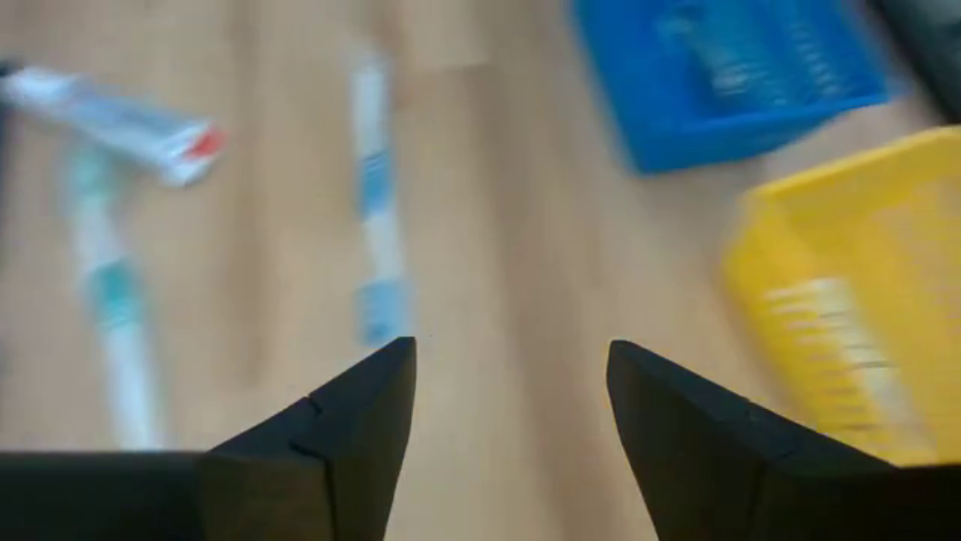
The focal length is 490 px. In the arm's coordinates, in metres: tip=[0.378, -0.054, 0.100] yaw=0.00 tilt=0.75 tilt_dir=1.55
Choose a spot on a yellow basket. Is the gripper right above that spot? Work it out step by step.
Yellow basket: pixel (846, 256)
Going straight down, the gripper lands at: (493, 414)
Offset right in the image ≈ 0.179 m
Offset up in the image ≈ 0.078 m
Image right, in the arm's axes = (cos(yaw), sin(yaw)) = (cos(0.00), sin(0.00)) = (1.000, 0.000)
Image up, in the arm's axes = (-sin(yaw), cos(yaw)) = (0.000, 1.000)
Move = offset right · image right + offset up · image up = 0.179 · (1.000, 0.000) + 0.078 · (0.000, 1.000) = (0.179, 0.078) m
Target = tip + move = (0.378, -0.054) + (0.179, 0.078) = (0.557, 0.024) m
Distance to move = √(0.179² + 0.078²) = 0.195 m
Lined up (within 0.02 m)? 0.195 ≥ 0.02, so no
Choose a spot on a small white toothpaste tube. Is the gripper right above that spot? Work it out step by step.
Small white toothpaste tube: pixel (165, 140)
Going straight down, the gripper lands at: (493, 414)
Offset right in the image ≈ -0.166 m
Offset up in the image ≈ 0.131 m
Image right, in the arm's axes = (cos(yaw), sin(yaw)) = (cos(0.00), sin(0.00)) = (1.000, 0.000)
Image up, in the arm's axes = (-sin(yaw), cos(yaw)) = (0.000, 1.000)
Move = offset right · image right + offset up · image up = -0.166 · (1.000, 0.000) + 0.131 · (0.000, 1.000) = (-0.166, 0.131) m
Target = tip + move = (0.378, -0.054) + (-0.166, 0.131) = (0.212, 0.077) m
Distance to move = √((-0.166)² + 0.131²) = 0.211 m
Lined up (within 0.02 m)? 0.211 ≥ 0.02, so no
